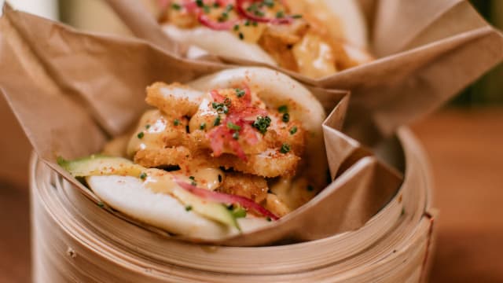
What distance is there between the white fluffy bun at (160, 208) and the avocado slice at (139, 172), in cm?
about 2.8 cm
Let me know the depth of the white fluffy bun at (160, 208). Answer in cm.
about 36.6 cm
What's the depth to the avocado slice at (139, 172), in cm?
about 38.8 cm
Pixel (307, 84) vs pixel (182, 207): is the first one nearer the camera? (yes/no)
no
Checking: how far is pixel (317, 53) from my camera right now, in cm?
about 46.2 cm
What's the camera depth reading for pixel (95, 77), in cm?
about 44.6 cm
